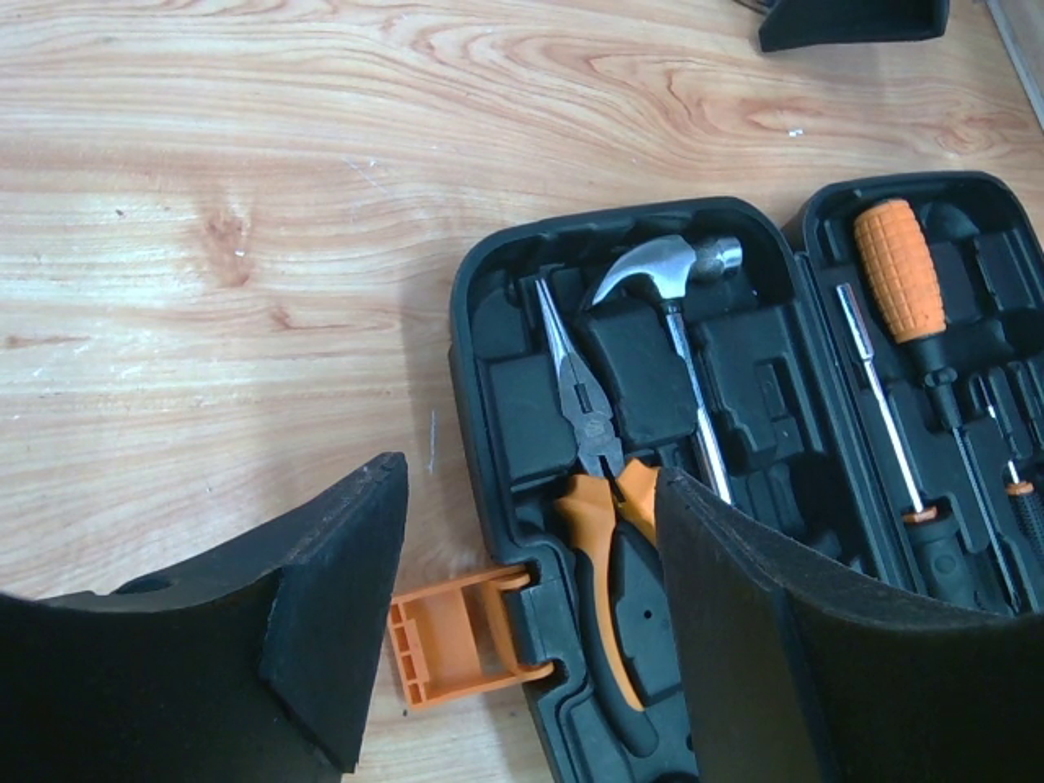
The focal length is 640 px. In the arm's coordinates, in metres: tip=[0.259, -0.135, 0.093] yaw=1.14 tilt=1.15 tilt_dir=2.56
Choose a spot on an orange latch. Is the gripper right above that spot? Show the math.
Orange latch: pixel (444, 623)
Going straight down, the gripper lands at: (473, 497)
Gap right in the image ≈ -0.003 m
Gap up in the image ≈ -0.040 m
Image right, in the arm's axes = (cos(yaw), sin(yaw)) = (cos(1.14), sin(1.14)) = (0.418, 0.909)
Image up, in the arm's axes = (-sin(yaw), cos(yaw)) = (-0.909, 0.418)
Move = gap right × image right + gap up × image up = -0.003 × (0.418, 0.909) + (-0.040) × (-0.909, 0.418) = (0.035, -0.019) m
Target = tip + move = (0.259, -0.135) + (0.035, -0.019) = (0.294, -0.154) m
Length of the move = √(0.035² + (-0.019)²) = 0.040 m
Lined up (within 0.02 m)? 0.040 ≥ 0.02, so no
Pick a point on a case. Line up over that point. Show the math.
Case: pixel (800, 424)
Going straight down, the gripper lands at: (473, 497)
Gap right in the image ≈ 0.130 m
Gap up in the image ≈ 0.036 m
Image right, in the arm's axes = (cos(yaw), sin(yaw)) = (cos(1.14), sin(1.14)) = (0.418, 0.909)
Image up, in the arm's axes = (-sin(yaw), cos(yaw)) = (-0.909, 0.418)
Move = gap right × image right + gap up × image up = 0.130 × (0.418, 0.909) + 0.036 × (-0.909, 0.418) = (0.022, 0.133) m
Target = tip + move = (0.259, -0.135) + (0.022, 0.133) = (0.281, -0.002) m
Length of the move = √(0.022² + 0.133²) = 0.135 m
Already lined up (within 0.02 m)? 0.135 ≥ 0.02, so no
